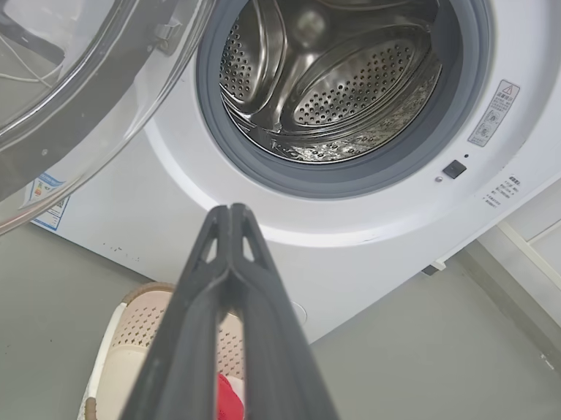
The point at column 556, row 197 or the point at column 432, row 126: which one is nearer the camera?
A. the point at column 556, row 197
B. the point at column 432, row 126
B
The point at column 211, row 175 or the point at column 347, row 31: which one is nearer the camera?
A. the point at column 347, row 31
B. the point at column 211, row 175
B
Tell me how far into the scene the point at column 525, row 182 sits, measured from the camera.
A. 89.2 centimetres
B. 50.7 centimetres
C. 157.2 centimetres
B
Compute the norm of the vector from the point at column 432, row 126 to the point at column 525, row 182.
A. 6.9 centimetres
B. 30.5 centimetres
C. 14.6 centimetres
C
Could you tell me how far apart the point at column 347, row 31 and the point at column 556, row 197 really are?
A. 299.0 centimetres
B. 148.5 centimetres
B
